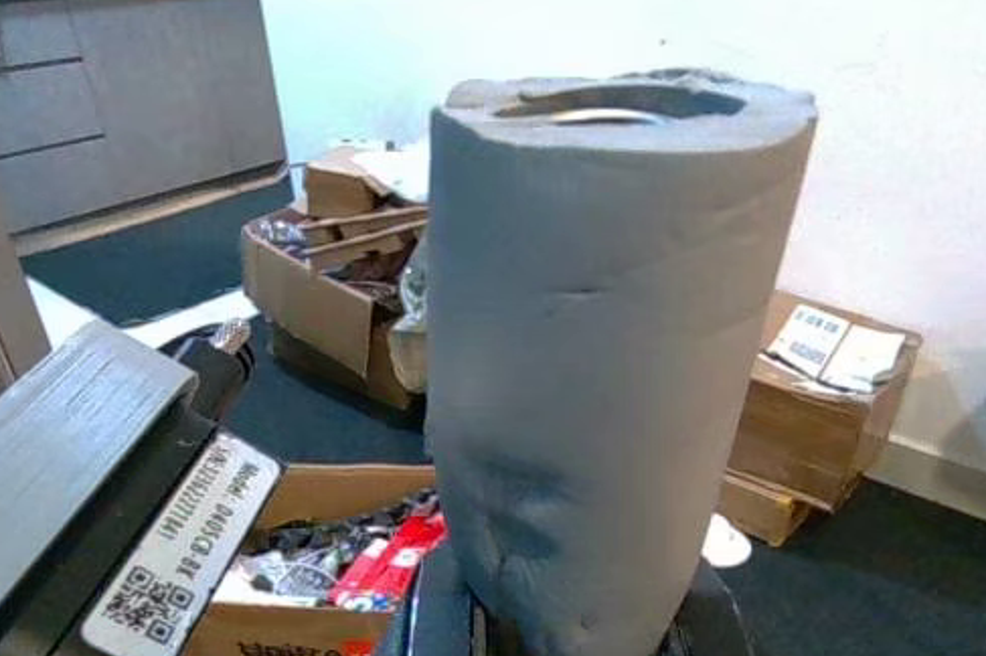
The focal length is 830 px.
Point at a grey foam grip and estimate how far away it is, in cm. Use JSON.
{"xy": [612, 213], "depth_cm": 5.4}
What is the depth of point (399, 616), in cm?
7.9
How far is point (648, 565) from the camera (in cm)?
6.9
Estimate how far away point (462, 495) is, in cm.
7.1
